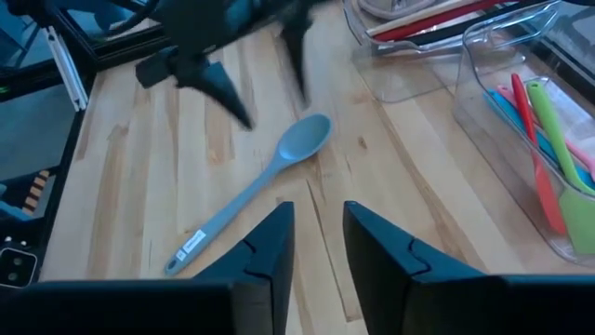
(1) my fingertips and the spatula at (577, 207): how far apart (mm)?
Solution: 324 millimeters
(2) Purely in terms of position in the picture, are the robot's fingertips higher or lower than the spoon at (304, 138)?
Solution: lower
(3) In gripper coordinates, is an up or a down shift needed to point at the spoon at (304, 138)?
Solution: down
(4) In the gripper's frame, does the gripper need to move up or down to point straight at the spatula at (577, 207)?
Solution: down
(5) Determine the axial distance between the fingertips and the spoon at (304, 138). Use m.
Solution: 0.30 meters
